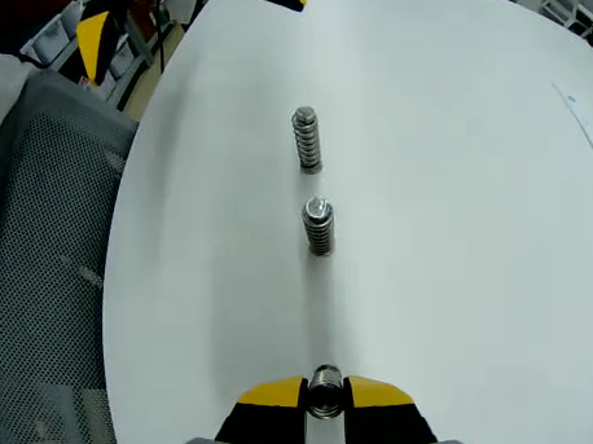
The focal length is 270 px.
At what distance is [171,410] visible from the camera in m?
0.148

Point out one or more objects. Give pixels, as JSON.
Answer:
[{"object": "grey wire coil spring", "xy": [308, 144]}]

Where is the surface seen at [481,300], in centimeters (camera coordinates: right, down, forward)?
(12.6, 5.2, 15.0)

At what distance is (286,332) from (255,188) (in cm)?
10.8

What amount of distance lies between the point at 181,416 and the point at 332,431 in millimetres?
108

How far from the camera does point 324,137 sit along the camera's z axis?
0.716 feet

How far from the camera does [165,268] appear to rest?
192 millimetres

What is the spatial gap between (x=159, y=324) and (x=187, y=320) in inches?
1.00

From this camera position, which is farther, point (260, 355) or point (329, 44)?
point (329, 44)

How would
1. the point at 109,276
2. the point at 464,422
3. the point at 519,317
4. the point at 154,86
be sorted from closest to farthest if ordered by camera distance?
the point at 464,422 → the point at 519,317 → the point at 109,276 → the point at 154,86

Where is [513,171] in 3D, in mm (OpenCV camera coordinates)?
(192, -52, 186)

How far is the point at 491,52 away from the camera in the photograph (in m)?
0.263

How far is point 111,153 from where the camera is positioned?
257mm

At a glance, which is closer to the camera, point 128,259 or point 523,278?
point 523,278

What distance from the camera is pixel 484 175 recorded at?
0.615 feet

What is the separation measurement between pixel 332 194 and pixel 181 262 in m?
0.123

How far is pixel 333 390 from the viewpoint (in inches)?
3.83

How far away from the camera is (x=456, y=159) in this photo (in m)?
0.196
